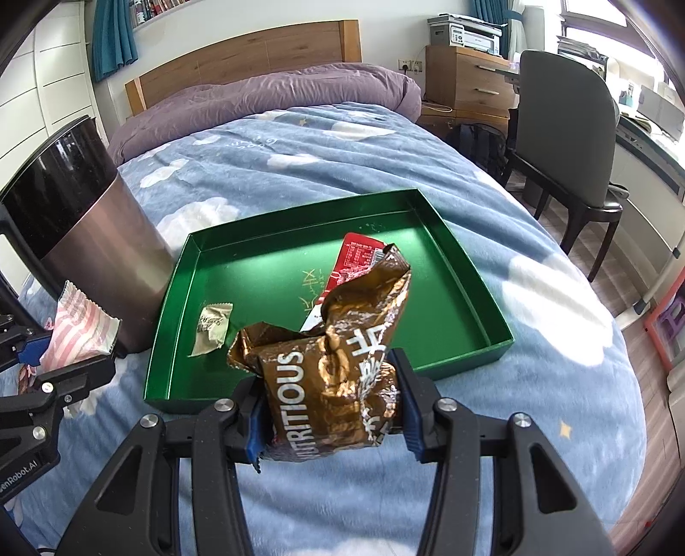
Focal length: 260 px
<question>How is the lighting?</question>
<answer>The room is brightly lit, with strong daylight coming in at the upper right.</answer>
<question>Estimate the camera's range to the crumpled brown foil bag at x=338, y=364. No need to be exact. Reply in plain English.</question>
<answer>About 73 millimetres.</answer>
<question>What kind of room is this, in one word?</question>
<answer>Bedroom</answer>
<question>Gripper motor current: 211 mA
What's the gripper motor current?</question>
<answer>211 mA</answer>
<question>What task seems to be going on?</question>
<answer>The robot seems to be clearing up wrappers, moving them between a green tray and a bin.</answer>
